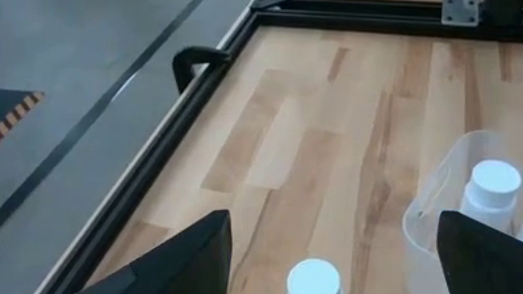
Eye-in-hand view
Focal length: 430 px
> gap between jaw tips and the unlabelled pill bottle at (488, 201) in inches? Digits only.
10.6
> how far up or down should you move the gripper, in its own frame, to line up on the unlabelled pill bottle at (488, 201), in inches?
down by 3.7
